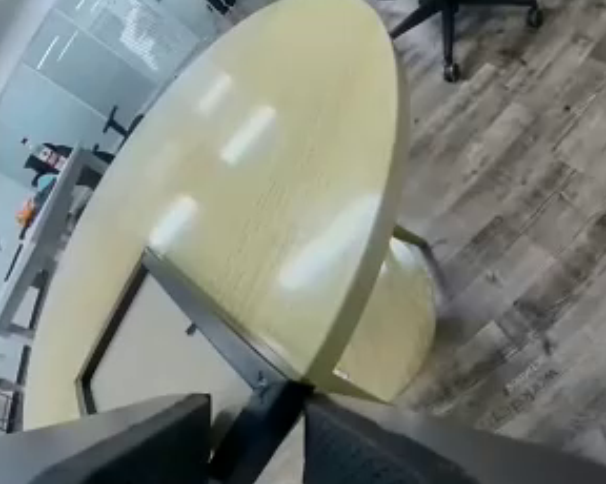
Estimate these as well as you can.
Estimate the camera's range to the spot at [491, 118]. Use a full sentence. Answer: The camera is separated from the spot at [491, 118] by 90.2 centimetres.
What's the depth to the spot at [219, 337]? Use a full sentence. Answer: Measured from the camera, the spot at [219, 337] is 12.6 centimetres away.
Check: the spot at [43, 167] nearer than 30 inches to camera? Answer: nope
